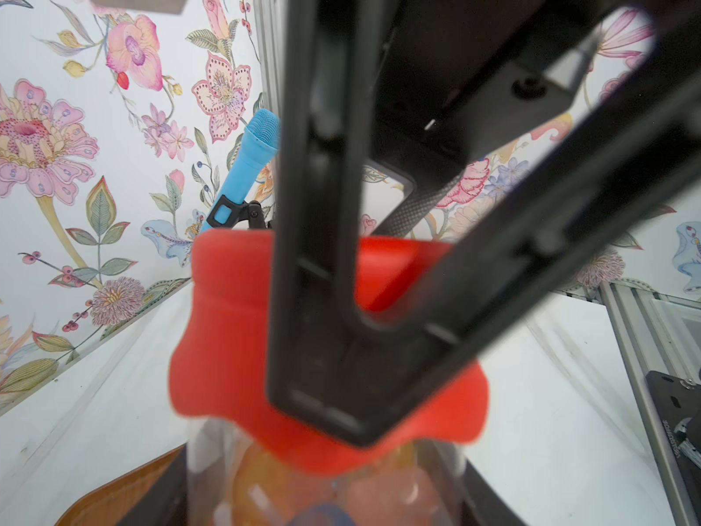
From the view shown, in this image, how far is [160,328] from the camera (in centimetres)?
46.3

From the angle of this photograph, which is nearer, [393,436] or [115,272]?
[393,436]

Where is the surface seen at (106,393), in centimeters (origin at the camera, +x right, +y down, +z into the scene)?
(-33.3, 16.7, 36.9)

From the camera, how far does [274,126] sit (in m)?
0.356

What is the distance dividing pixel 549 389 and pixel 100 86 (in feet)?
2.444

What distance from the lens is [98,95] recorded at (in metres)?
0.391

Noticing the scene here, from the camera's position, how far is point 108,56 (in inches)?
15.45

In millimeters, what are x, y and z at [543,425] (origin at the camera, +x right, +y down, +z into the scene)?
(227, 181, 382)

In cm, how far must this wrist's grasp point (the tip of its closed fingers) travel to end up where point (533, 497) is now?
34.2

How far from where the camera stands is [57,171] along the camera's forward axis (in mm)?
365

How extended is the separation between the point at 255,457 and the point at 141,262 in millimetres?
570

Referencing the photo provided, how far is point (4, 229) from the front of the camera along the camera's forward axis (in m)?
0.328

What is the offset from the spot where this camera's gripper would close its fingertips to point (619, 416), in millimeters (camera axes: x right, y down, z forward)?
(331, 125, 300)

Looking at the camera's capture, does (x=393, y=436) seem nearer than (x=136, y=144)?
Yes

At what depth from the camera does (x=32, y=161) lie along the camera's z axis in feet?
1.114

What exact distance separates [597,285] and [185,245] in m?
0.827

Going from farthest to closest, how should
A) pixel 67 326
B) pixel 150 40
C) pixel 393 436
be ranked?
pixel 150 40 → pixel 67 326 → pixel 393 436

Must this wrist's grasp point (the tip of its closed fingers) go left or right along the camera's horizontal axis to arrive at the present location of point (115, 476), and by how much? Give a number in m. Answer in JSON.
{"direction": "left", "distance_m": 0.245}

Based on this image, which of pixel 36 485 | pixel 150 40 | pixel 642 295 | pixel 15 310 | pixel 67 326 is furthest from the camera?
pixel 642 295

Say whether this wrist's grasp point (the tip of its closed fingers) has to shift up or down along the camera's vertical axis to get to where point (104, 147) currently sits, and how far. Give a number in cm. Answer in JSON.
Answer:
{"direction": "up", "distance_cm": 21.6}

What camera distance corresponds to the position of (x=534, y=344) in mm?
484

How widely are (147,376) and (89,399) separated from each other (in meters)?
0.070

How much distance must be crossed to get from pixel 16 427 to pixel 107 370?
103 millimetres

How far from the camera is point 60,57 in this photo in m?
0.343

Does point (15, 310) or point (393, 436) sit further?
point (15, 310)

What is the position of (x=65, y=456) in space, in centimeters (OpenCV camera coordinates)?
(-32.7, 20.8, 30.8)

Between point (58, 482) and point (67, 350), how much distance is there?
0.208m
